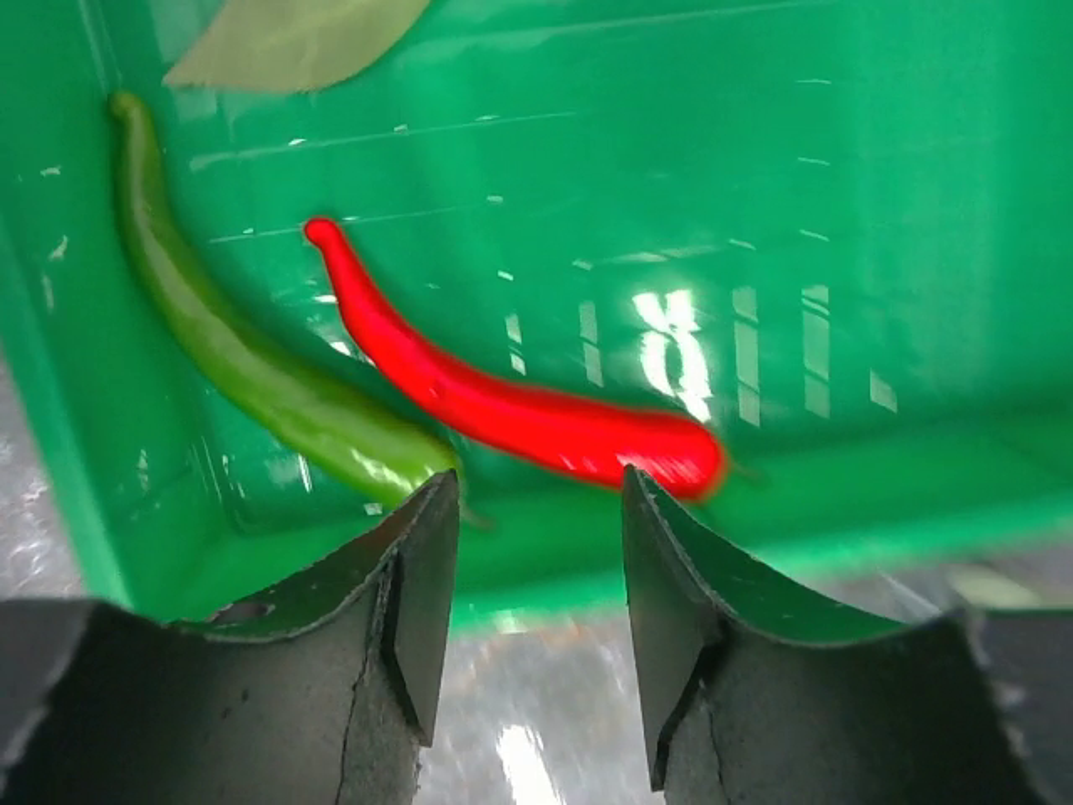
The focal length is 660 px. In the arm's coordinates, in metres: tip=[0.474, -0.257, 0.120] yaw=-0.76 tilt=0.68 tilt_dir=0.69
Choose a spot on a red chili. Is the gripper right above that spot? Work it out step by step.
Red chili: pixel (520, 405)
Spot straight below the gripper: (521, 418)
Offset right in the image ≈ 0.000 m
Offset up in the image ≈ 0.004 m
Image right, in the arm's axes = (cos(yaw), sin(yaw)) = (cos(-0.76), sin(-0.76)) = (0.725, -0.689)
Image up, in the arm's axes = (-sin(yaw), cos(yaw)) = (0.689, 0.725)
Move = offset right · image right + offset up · image up = 0.000 · (0.725, -0.689) + 0.004 · (0.689, 0.725) = (0.003, 0.003) m
Goal = tip + move = (0.474, -0.257) + (0.003, 0.003) = (0.477, -0.254) m
Length of the move = √(0.003² + 0.003²) = 0.004 m
Lined up (within 0.02 m)? 0.004 < 0.02, so yes
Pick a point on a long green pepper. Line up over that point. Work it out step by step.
Long green pepper: pixel (252, 361)
Spot straight below the gripper: (521, 418)
Offset right in the image ≈ -0.086 m
Offset up in the image ≈ 0.021 m
Image right, in the arm's axes = (cos(yaw), sin(yaw)) = (cos(-0.76), sin(-0.76)) = (0.725, -0.689)
Image up, in the arm's axes = (-sin(yaw), cos(yaw)) = (0.689, 0.725)
Move = offset right · image right + offset up · image up = -0.086 · (0.725, -0.689) + 0.021 · (0.689, 0.725) = (-0.048, 0.074) m
Goal = tip + move = (0.474, -0.257) + (-0.048, 0.074) = (0.426, -0.183) m
Length of the move = √((-0.048)² + 0.074²) = 0.088 m
Lined up already (within 0.02 m)? 0.088 ≥ 0.02, so no
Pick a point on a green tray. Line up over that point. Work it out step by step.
Green tray: pixel (839, 166)
Spot straight below the gripper: (521, 418)
Offset right in the image ≈ 0.117 m
Offset up in the image ≈ 0.083 m
Image right, in the arm's axes = (cos(yaw), sin(yaw)) = (cos(-0.76), sin(-0.76)) = (0.725, -0.689)
Image up, in the arm's axes = (-sin(yaw), cos(yaw)) = (0.689, 0.725)
Move = offset right · image right + offset up · image up = 0.117 · (0.725, -0.689) + 0.083 · (0.689, 0.725) = (0.142, -0.020) m
Goal = tip + move = (0.474, -0.257) + (0.142, -0.020) = (0.616, -0.277) m
Length of the move = √(0.142² + (-0.020)²) = 0.143 m
Lined up already (within 0.02 m)? 0.143 ≥ 0.02, so no
